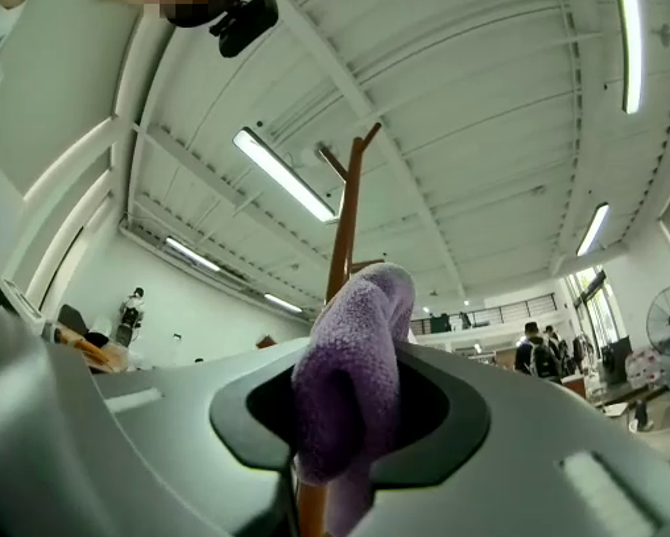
**Question:** Depth order question: does the pole at x=346, y=209 come after the cloth at x=352, y=375 going away from the camera? Yes or no?
**Answer:** yes

**Question:** camera to the spot at pixel x=369, y=176 longer than camera to the spot at pixel x=203, y=263? Yes or no?
**Answer:** no

**Question:** Does the camera see the spot at pixel x=205, y=198 at a greater distance than the spot at pixel x=230, y=255? Yes or no?
**Answer:** no

**Question:** How far is the spot at pixel x=326, y=135 from me, looking through this camera?
**Answer:** 1.51m

**Question:** How far into the scene is the spot at pixel x=460, y=235, counting from the camera?
**Answer:** 2.33m

**Question:** Guess how far the spot at pixel x=408, y=103 is from the lens.
**Answer:** 1.15m

**Question:** How far do you reckon the cloth at x=352, y=375 is from the pole at x=346, y=209?
**Answer:** 0.33m

**Question:** how far away is the spot at pixel x=203, y=263 from the spot at pixel x=205, y=198
**Answer:** 1.59m

